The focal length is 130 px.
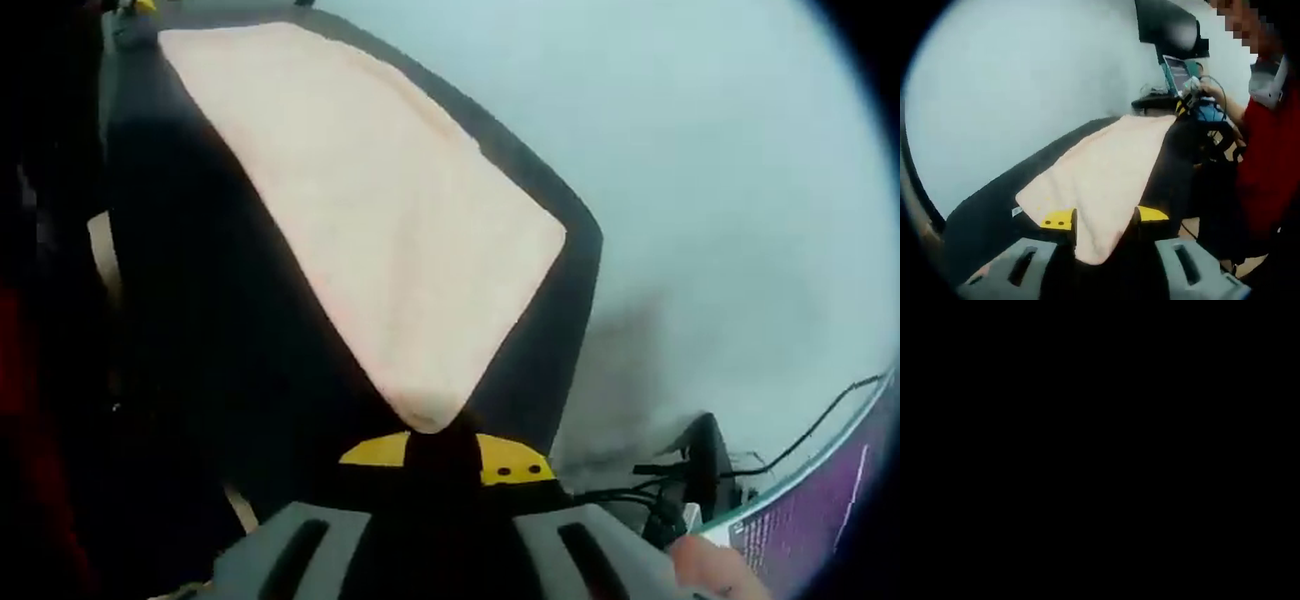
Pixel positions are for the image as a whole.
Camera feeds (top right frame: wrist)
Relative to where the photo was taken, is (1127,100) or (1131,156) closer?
(1131,156)

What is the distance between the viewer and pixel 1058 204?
26.1 cm

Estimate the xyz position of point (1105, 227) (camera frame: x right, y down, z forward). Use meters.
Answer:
(0.004, 0.123, 0.188)

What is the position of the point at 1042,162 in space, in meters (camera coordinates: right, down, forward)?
(-0.255, 0.048, 0.511)

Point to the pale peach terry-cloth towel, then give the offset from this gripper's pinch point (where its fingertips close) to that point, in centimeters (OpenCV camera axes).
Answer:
(1106, 169), offset (1.1, -0.2, 22.3)

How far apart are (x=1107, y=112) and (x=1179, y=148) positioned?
866 millimetres

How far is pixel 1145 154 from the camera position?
1.167 feet

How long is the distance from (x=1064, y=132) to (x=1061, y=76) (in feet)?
1.231

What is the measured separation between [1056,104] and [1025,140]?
0.924 ft

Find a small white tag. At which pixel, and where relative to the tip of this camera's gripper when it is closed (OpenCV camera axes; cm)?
(1017, 212), offset (-21.5, 10.4, 13.2)

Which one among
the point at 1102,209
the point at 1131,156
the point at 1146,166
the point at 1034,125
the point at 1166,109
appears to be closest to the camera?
the point at 1102,209

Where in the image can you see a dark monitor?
(1170,28)

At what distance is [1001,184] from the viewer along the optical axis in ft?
1.338

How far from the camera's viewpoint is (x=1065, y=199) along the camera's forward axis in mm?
275

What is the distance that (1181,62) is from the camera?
2.189ft

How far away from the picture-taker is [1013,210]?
0.858ft

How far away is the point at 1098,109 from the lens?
103.0 cm

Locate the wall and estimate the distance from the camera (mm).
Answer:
[1025,75], 540 mm

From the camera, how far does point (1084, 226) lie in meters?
0.198

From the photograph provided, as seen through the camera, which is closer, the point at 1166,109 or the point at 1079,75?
the point at 1079,75

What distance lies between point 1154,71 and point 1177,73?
1702 mm
